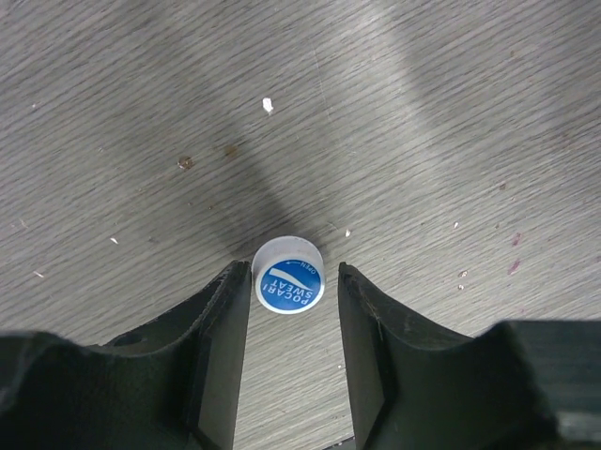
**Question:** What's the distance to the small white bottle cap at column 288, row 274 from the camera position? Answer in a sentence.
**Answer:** The estimated depth of the small white bottle cap at column 288, row 274 from the camera is 5.6 in.

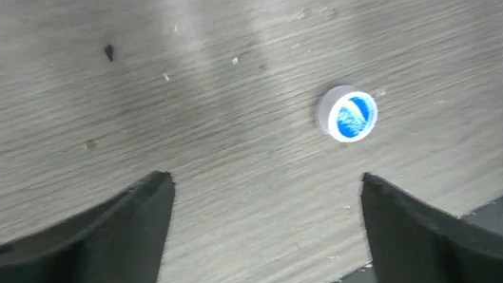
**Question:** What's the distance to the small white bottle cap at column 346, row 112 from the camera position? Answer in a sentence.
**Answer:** The estimated depth of the small white bottle cap at column 346, row 112 from the camera is 8.1 in.

